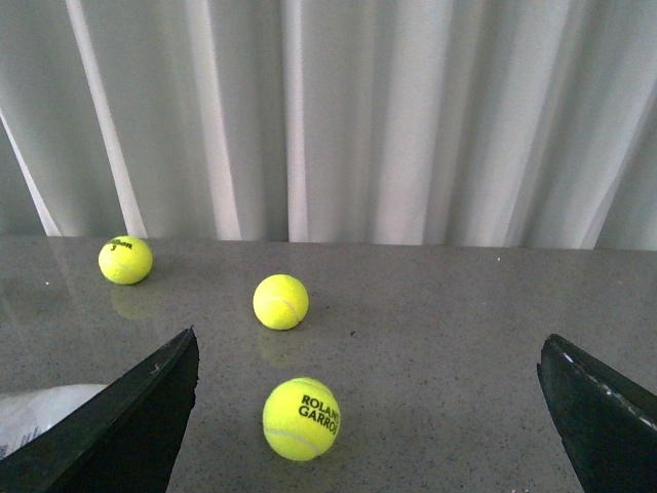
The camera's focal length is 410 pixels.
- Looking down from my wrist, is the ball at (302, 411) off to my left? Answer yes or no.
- yes
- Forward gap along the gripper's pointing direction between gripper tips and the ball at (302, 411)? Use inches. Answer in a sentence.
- The ball at (302, 411) lies ahead of the gripper tips, along the gripper axis, by 5.8 inches.
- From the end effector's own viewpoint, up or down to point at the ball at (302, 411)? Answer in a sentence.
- Going by the hand-eye camera, the hand must shift toward the ball at (302, 411) down.
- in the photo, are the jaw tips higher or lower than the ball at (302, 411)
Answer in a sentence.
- The jaw tips are higher in the photo.
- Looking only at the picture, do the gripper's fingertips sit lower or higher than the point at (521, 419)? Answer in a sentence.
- In the picture, the gripper's fingertips appear higher than the point at (521, 419).
